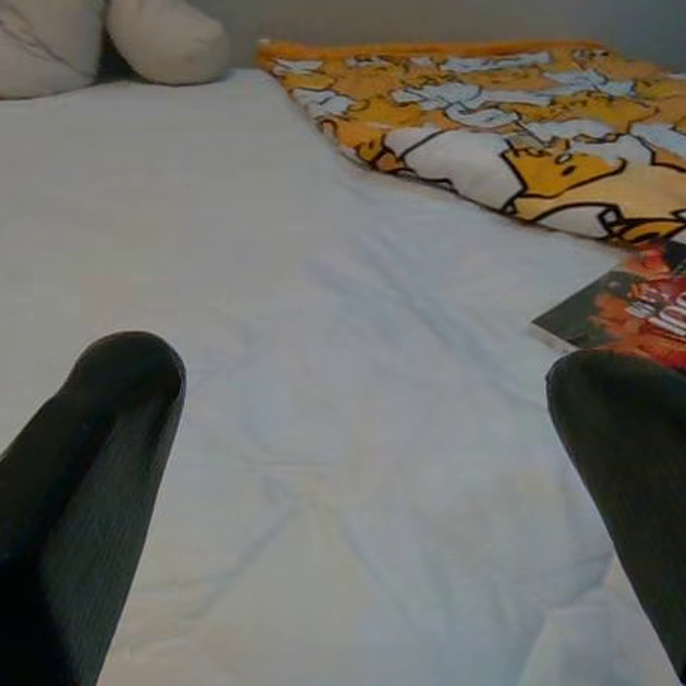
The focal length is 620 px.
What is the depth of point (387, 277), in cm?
49.1
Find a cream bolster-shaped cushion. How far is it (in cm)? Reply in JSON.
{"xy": [169, 43], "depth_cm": 97.6}
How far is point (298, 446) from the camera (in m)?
0.338
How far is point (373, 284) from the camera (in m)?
0.482
